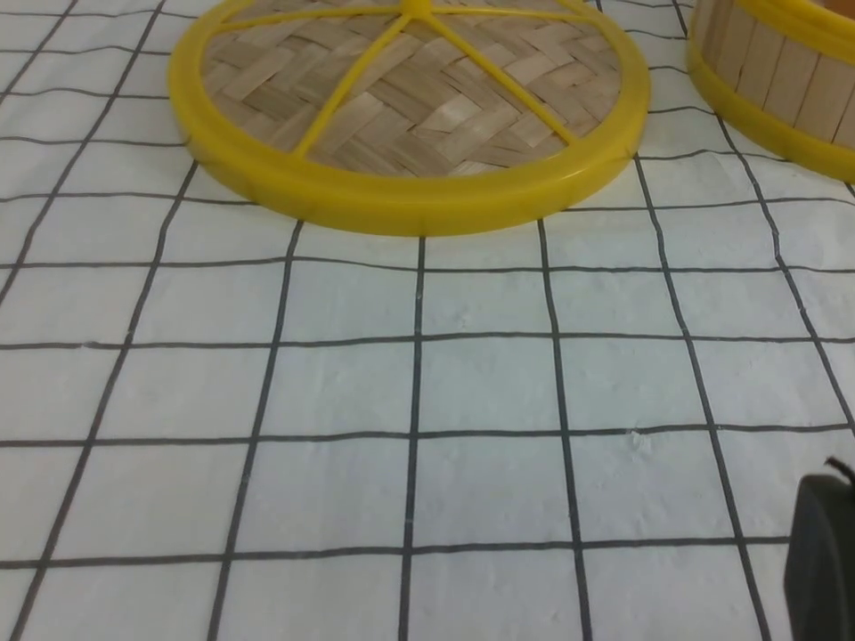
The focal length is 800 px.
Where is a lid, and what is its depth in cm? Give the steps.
Pixel: (408, 117)
Edge pixels: (177, 118), (645, 118)
Size in the image = 645 - 177 = 468 px
Actual size ≈ 19.9 cm
Distance from the camera = focal length · actual size / size in the image = 800 · 19.9 / 468 = 34.0 cm
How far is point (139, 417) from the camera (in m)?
0.245
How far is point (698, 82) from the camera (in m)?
0.411
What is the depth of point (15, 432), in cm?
23.8
